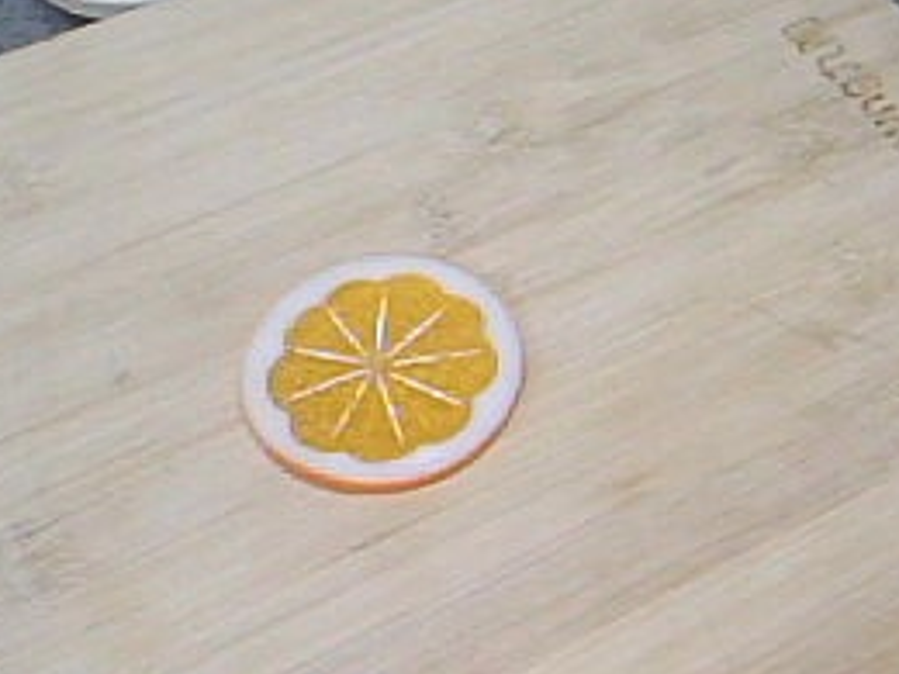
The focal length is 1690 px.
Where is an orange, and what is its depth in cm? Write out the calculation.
Pixel: (388, 361)
Edges: (247, 373), (520, 373)
Span in pixels = 520 − 247 = 273 px
Physical span ≈ 5.6 cm
Distance = focal length × physical span / span in pixels = 1690 × 5.6 / 273 = 34.7 cm
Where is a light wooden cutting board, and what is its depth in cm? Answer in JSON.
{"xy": [866, 402], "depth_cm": 34.3}
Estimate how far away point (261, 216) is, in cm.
37.7
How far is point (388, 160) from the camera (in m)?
0.39
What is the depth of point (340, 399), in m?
0.34
